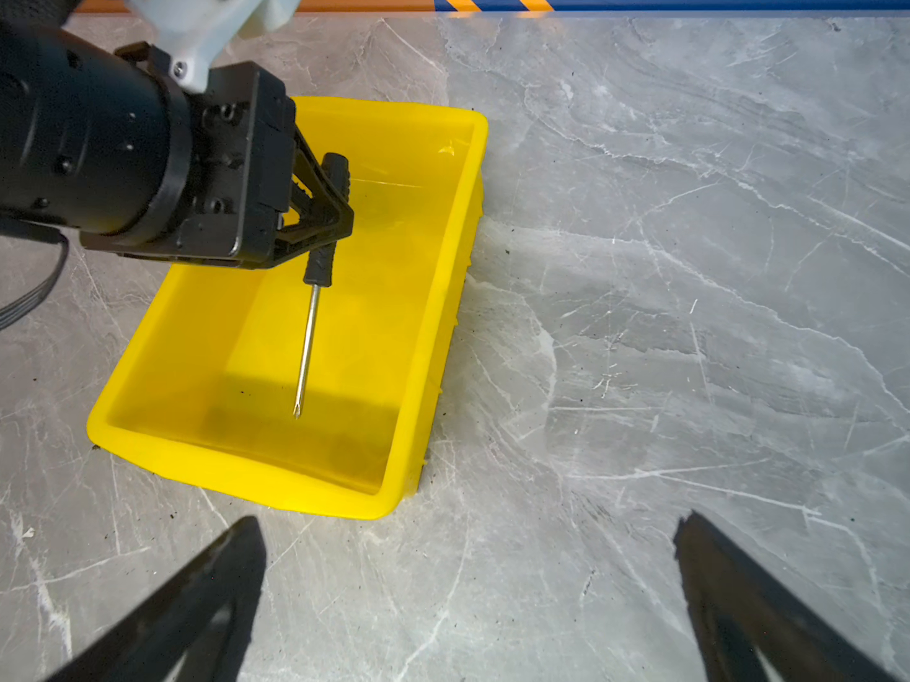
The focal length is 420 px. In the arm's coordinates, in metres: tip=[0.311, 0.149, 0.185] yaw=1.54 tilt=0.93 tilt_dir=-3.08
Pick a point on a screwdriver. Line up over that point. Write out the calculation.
Screwdriver: pixel (320, 262)
Going straight down, the gripper lands at: (504, 523)
Offset right in the image ≈ -0.094 m
Offset up in the image ≈ 0.126 m
Image right, in the arm's axes = (cos(yaw), sin(yaw)) = (cos(1.54), sin(1.54)) = (0.031, 1.000)
Image up, in the arm's axes = (-sin(yaw), cos(yaw)) = (-1.000, 0.031)
Move = offset right × image right + offset up × image up = -0.094 × (0.031, 1.000) + 0.126 × (-1.000, 0.031) = (-0.129, -0.090) m
New position = tip + move = (0.311, 0.149) + (-0.129, -0.090) = (0.182, 0.059) m
Distance to move = √((-0.129)² + (-0.090)²) = 0.157 m
Already lined up (within 0.02 m)? 0.157 ≥ 0.02, so no
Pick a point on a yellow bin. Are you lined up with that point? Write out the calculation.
Yellow bin: pixel (191, 412)
Going straight down, the gripper lands at: (504, 523)
Offset right in the image ≈ -0.206 m
Offset up in the image ≈ 0.065 m
Image right, in the arm's axes = (cos(yaw), sin(yaw)) = (cos(1.54), sin(1.54)) = (0.031, 1.000)
Image up, in the arm's axes = (-sin(yaw), cos(yaw)) = (-1.000, 0.031)
Move = offset right × image right + offset up × image up = -0.206 × (0.031, 1.000) + 0.065 × (-1.000, 0.031) = (-0.071, -0.204) m
New position = tip + move = (0.311, 0.149) + (-0.071, -0.204) = (0.240, -0.055) m
Distance to move = √((-0.071)² + (-0.204)²) = 0.216 m
Lined up (within 0.02 m)? 0.216 ≥ 0.02, so no
